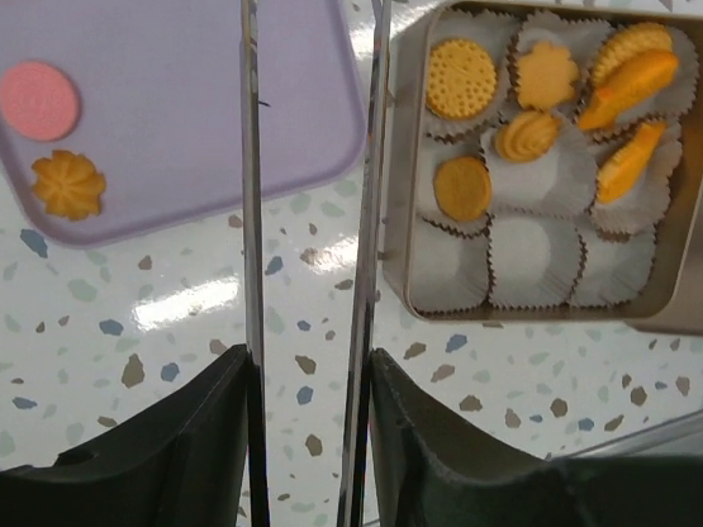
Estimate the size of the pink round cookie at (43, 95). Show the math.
Actual size ≈ 4.4 cm
Edges: (12, 127), (64, 75)
Size in the image = √((64 − 12)² + (127 − 75)²) = 74 px
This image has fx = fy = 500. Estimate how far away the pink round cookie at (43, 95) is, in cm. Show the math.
Depth = focal length × actual size ÷ size in the image = 500 × 4.4 ÷ 74 = 29.7 cm
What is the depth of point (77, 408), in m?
0.354
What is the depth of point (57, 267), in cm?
32.4
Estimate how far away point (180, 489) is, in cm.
7.4
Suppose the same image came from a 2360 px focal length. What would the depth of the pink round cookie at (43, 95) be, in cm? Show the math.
Depth = focal length × actual size ÷ size in the image = 2360 × 4.4 ÷ 74 = 140.3 cm
